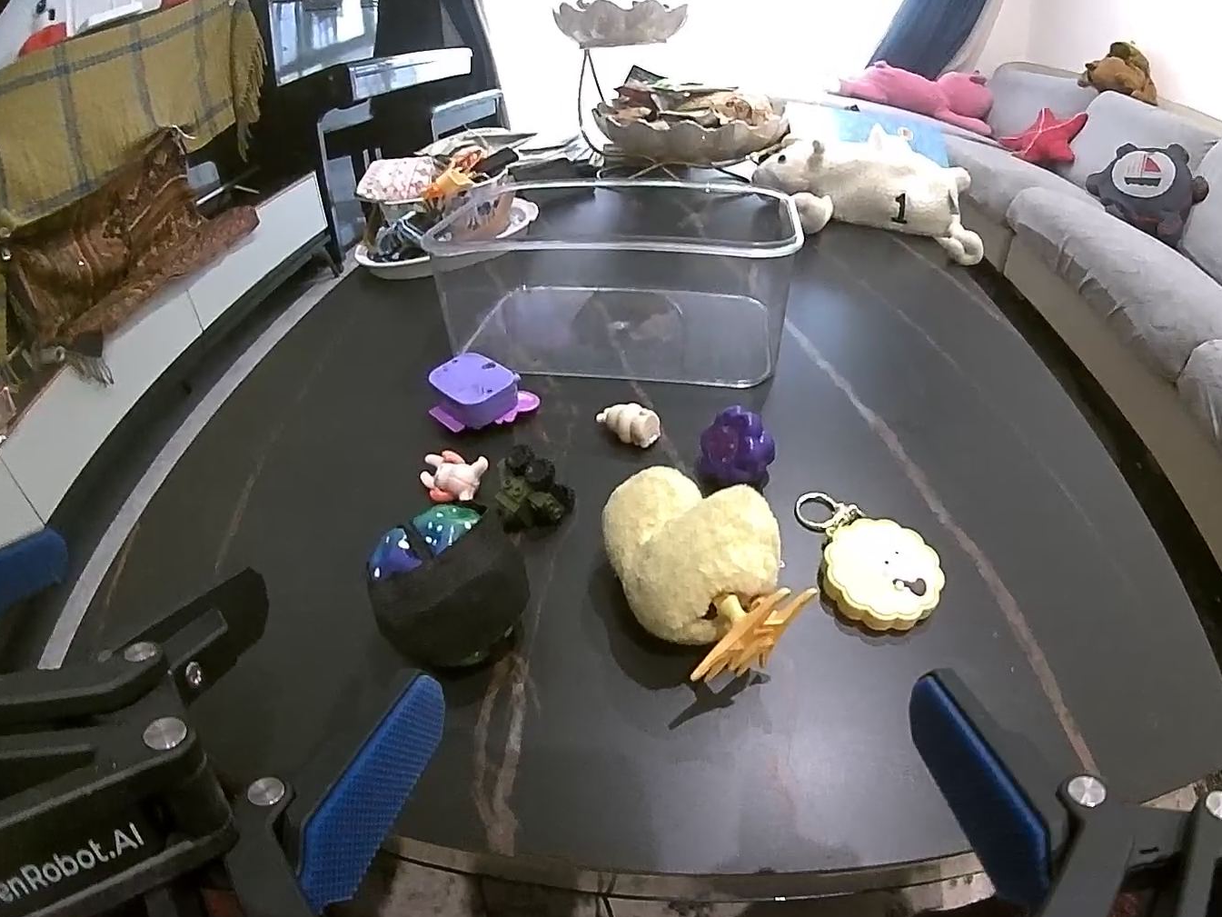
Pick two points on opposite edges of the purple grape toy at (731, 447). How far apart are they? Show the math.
True size: about 3.8 cm
Edge pixels: (700, 447), (775, 447)
Size in pixels = 775 - 700 = 75 px
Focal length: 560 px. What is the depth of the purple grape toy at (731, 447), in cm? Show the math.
Distance = focal length * true size / size in pixels = 560 * 3.8 / 75 = 28.4 cm
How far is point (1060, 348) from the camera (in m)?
1.057
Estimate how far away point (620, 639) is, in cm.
22.2
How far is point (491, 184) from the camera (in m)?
0.486
